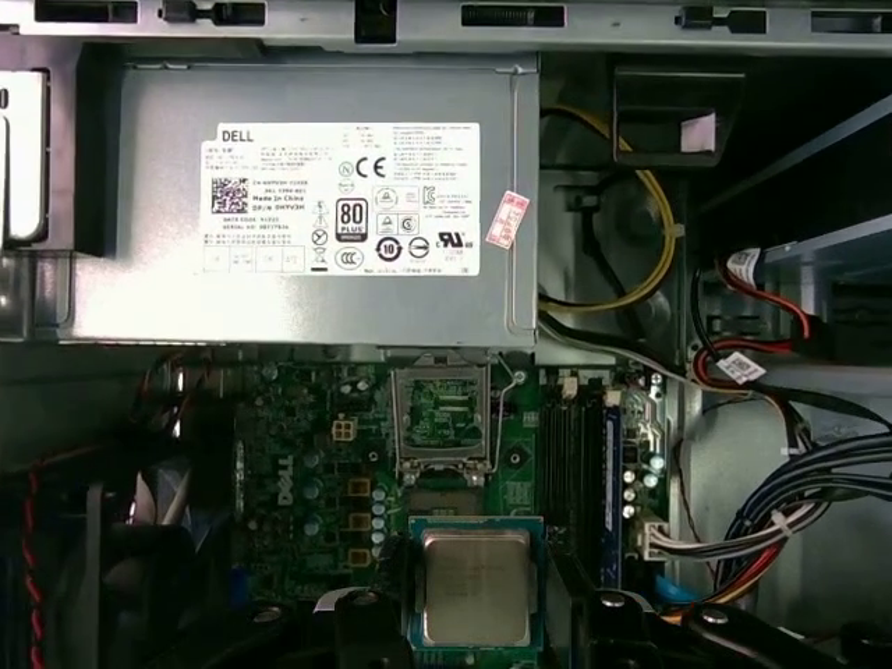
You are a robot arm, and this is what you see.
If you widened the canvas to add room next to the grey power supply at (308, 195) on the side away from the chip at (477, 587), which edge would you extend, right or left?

left

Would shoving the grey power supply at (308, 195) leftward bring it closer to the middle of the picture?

no

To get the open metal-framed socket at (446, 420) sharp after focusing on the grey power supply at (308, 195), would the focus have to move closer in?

no

